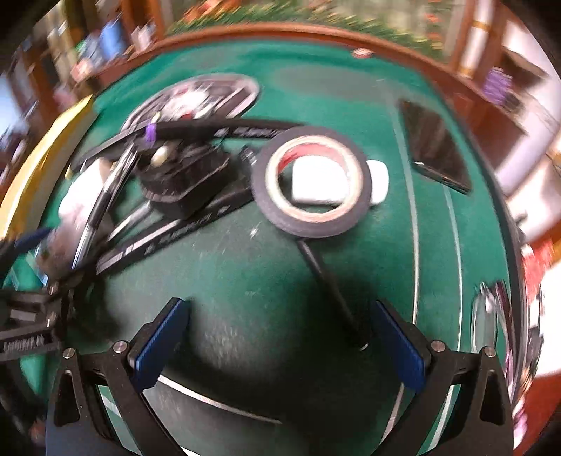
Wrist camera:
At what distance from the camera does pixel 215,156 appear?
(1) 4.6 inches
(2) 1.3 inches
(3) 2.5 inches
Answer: (1)
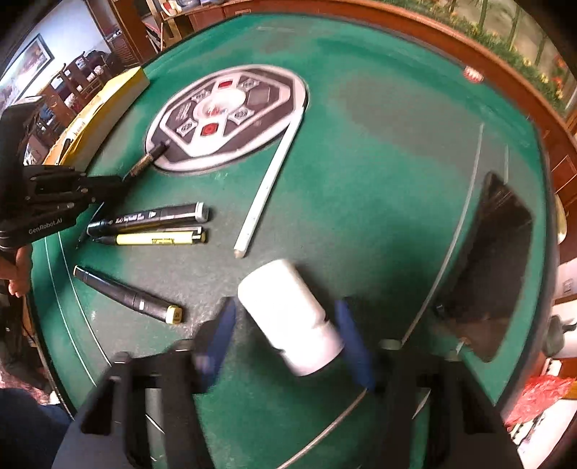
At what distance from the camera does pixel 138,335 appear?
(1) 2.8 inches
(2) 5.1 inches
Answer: (2)
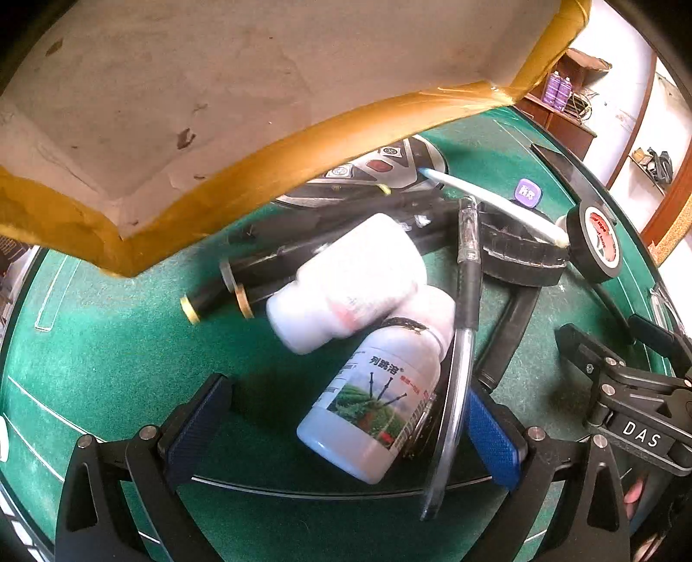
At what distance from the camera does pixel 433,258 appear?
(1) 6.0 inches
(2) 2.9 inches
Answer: (1)
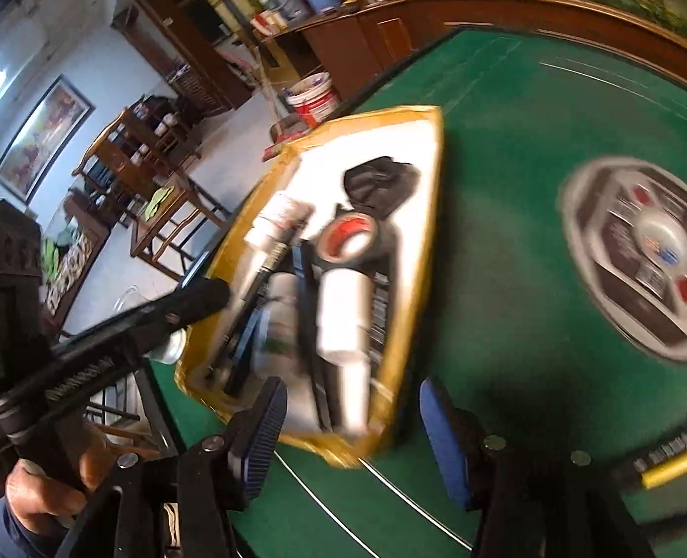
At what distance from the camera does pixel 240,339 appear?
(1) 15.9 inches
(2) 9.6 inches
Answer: (2)
